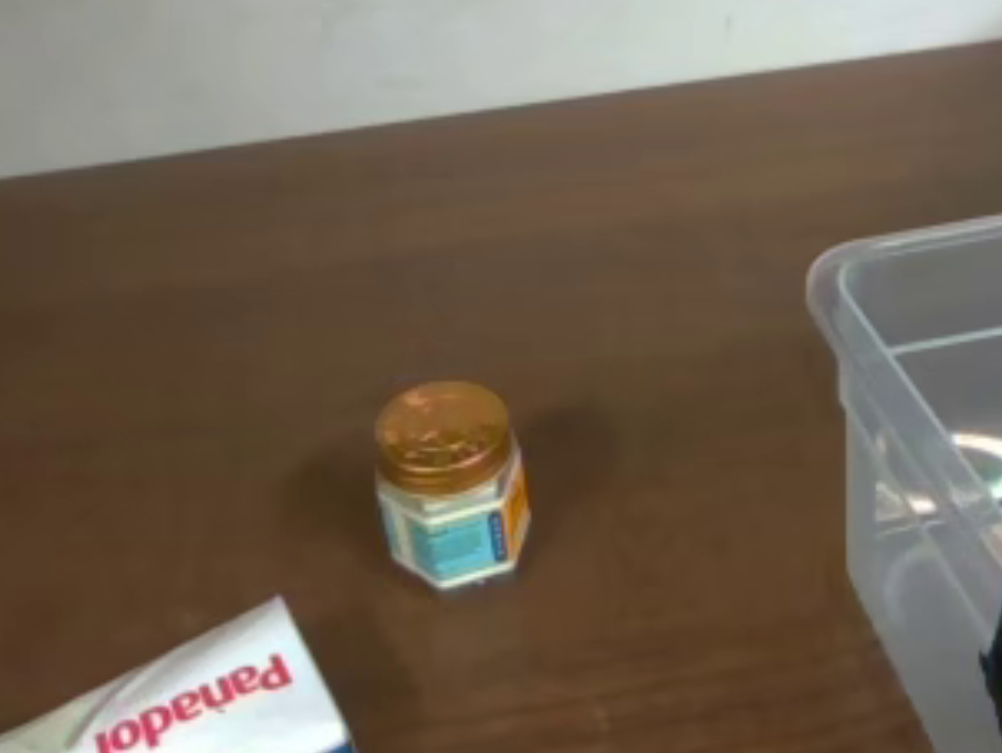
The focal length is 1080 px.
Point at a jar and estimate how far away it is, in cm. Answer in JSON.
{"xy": [456, 512], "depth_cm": 30.7}
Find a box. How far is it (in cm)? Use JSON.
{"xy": [204, 741], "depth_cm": 25.9}
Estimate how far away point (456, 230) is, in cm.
51.8
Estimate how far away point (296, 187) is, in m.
0.58
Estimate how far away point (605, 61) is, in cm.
63.4
